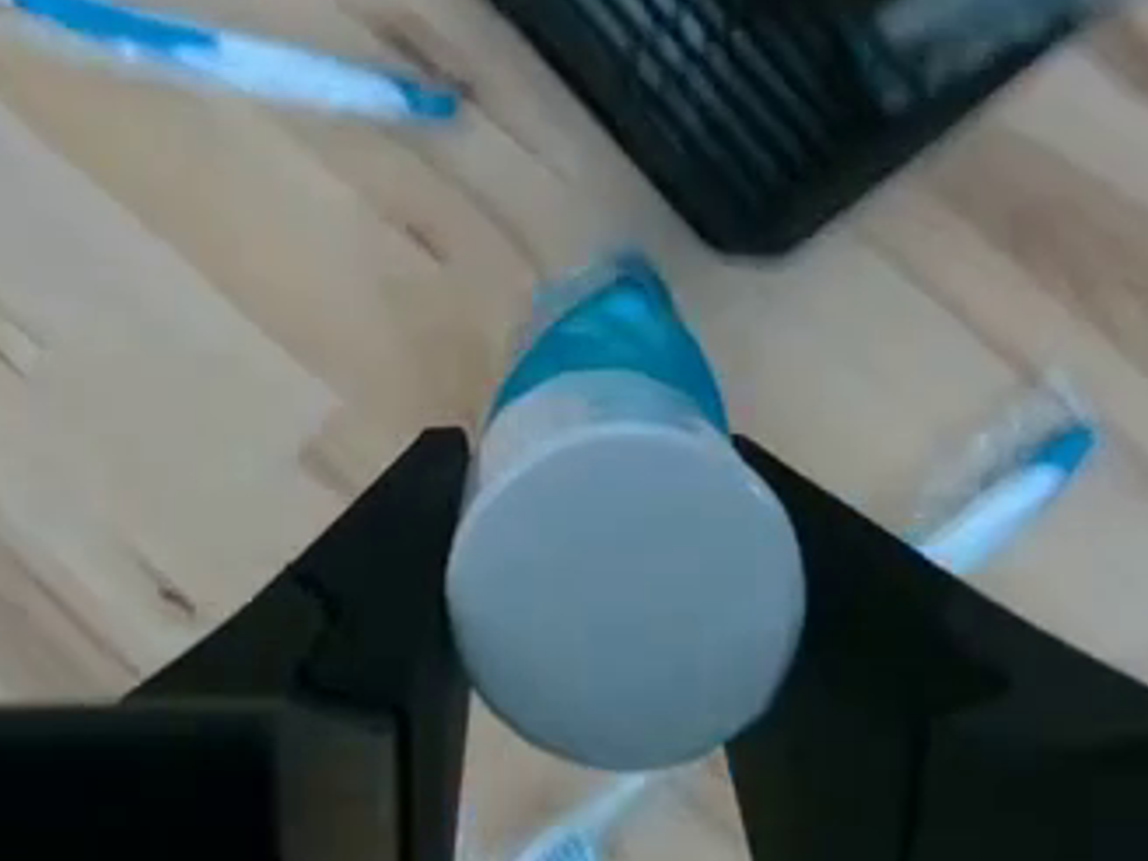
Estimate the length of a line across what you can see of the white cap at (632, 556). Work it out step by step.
True span ≈ 2.2 cm
Opposite edges: (596, 766), (656, 418)
Span in the image = √((656 − 596)² + (766 − 418)²) = 353 px
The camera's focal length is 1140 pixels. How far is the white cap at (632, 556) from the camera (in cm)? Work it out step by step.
Depth = focal length × true span / span in the image = 1140 × 2.2 / 353 = 7.1 cm
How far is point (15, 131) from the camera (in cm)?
30.2
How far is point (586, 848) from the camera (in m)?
0.287
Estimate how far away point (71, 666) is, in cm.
31.1
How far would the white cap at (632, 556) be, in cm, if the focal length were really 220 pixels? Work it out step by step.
Depth = focal length × true span / span in the image = 220 × 2.2 / 353 = 1.4 cm
